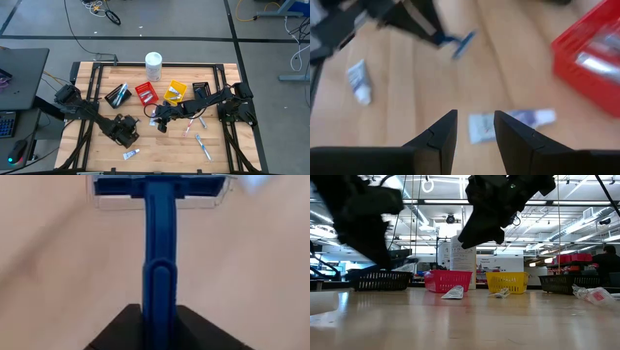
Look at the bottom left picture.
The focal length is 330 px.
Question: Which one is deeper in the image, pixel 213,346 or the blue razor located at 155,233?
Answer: blue razor located at 155,233

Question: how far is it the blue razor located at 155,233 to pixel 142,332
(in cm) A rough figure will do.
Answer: 3

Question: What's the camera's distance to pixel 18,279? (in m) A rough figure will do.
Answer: 0.15

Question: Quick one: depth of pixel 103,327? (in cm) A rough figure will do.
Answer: 15

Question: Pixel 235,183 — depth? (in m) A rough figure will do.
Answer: 0.18

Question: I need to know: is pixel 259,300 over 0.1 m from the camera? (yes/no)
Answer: yes

